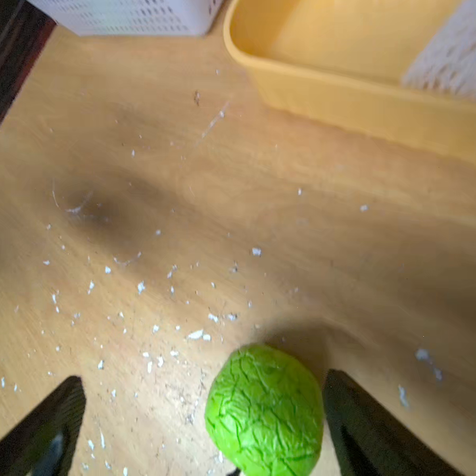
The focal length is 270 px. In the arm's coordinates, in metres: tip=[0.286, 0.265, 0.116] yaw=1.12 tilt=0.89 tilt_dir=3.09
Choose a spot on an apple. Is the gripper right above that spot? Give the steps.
Apple: at (265, 411)
Where the gripper would land: (248, 368)
Offset right in the picture ≈ 0.009 m
Offset up in the picture ≈ -0.017 m
Picture right, in the arm's axes = (cos(yaw), sin(yaw)) = (cos(1.12), sin(1.12)) = (0.436, 0.900)
Picture up, in the arm's axes = (-sin(yaw), cos(yaw)) = (-0.900, 0.436)
Move = offset right × picture right + offset up × picture up = 0.009 × (0.436, 0.900) + (-0.017) × (-0.900, 0.436) = (0.019, 0.001) m
Target = tip + move = (0.286, 0.265) + (0.019, 0.001) = (0.305, 0.266) m
Distance to move = √(0.019² + 0.001²) = 0.019 m
Lined up (within 0.02 m)? 0.019 < 0.02, so yes
